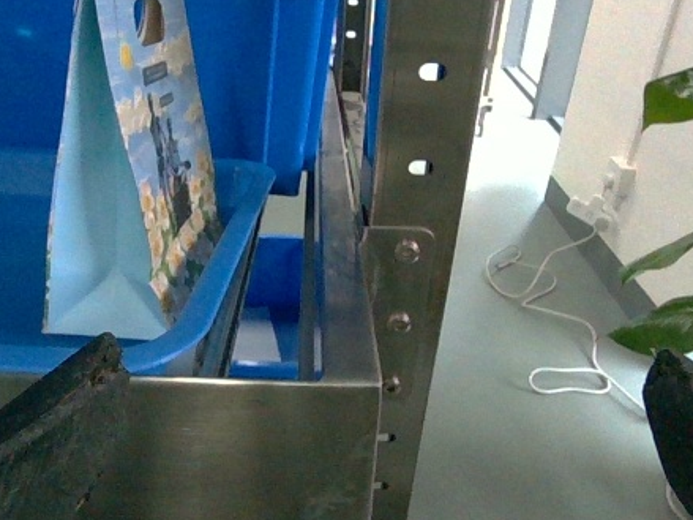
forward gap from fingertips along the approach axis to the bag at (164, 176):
18 cm
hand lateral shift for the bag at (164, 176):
Left 9 cm
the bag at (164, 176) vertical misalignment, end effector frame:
Down 6 cm
